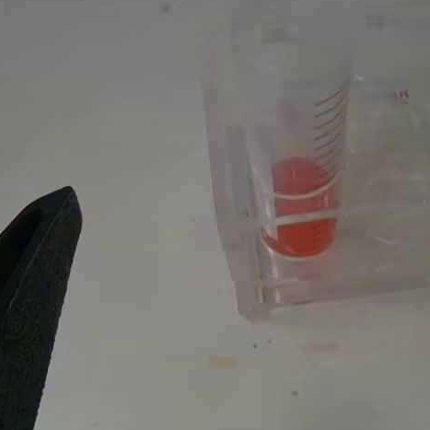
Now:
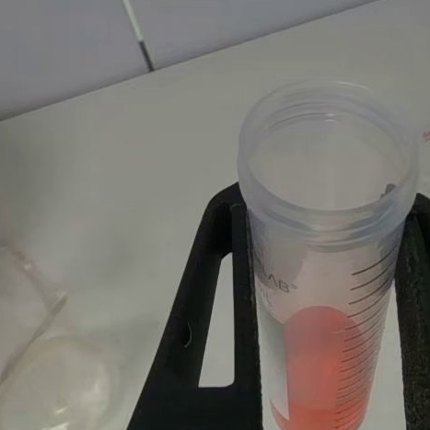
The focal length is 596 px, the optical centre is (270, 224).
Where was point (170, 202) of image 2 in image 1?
out of view
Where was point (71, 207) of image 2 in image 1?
out of view
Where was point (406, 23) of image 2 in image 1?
out of view
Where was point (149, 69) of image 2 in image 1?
out of view
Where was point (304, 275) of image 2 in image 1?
moved
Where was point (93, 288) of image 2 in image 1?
out of view
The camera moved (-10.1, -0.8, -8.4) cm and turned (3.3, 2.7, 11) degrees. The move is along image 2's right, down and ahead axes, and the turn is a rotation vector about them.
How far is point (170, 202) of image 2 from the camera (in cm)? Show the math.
In image 1: out of view, so can't triangulate
Depth ≈ 38.7 cm
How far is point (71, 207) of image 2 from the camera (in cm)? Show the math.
In image 1: out of view, so can't triangulate
Depth ≈ 39.3 cm
